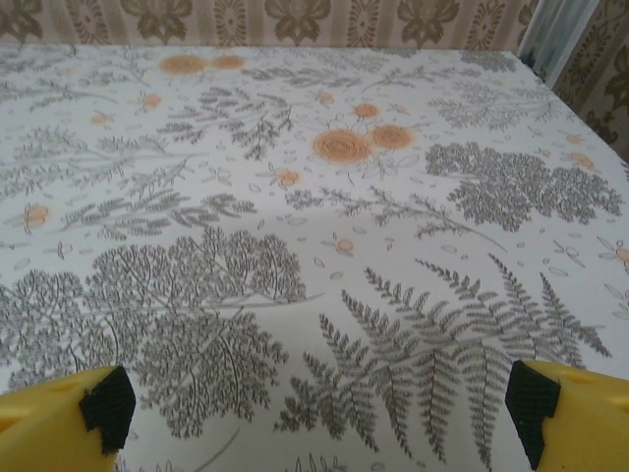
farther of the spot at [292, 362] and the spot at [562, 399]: the spot at [292, 362]
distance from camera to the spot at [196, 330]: 0.174 m
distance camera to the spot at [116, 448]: 0.086 m
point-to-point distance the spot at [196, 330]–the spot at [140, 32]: 0.340 m
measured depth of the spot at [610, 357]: 0.178 m
